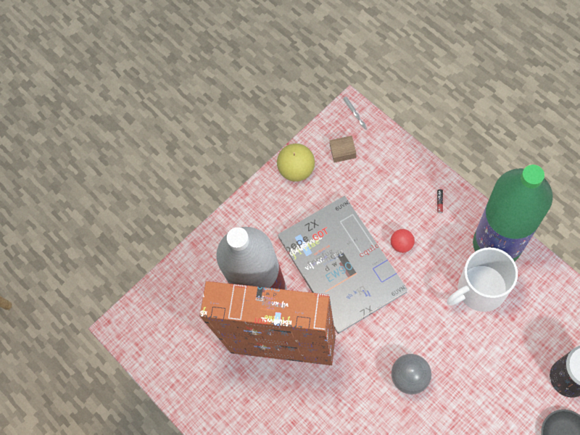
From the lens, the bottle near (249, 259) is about 1.1 meters away.
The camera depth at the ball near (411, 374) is 1.3 meters.
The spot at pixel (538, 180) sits 1.1 meters from the camera.
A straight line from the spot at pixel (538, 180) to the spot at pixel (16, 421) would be 1.8 meters long.
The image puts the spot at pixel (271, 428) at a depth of 1.3 meters.
